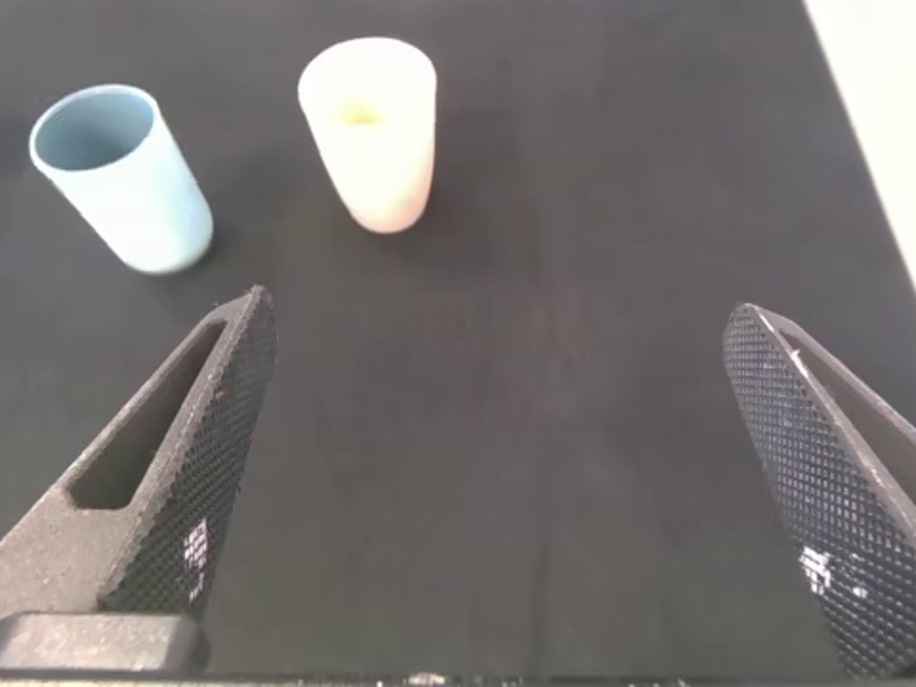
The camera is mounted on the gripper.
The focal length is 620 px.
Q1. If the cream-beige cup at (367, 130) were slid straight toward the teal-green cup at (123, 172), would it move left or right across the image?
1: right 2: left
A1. 2: left

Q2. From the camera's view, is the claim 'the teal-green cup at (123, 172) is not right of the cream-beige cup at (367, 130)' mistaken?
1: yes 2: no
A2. 2: no

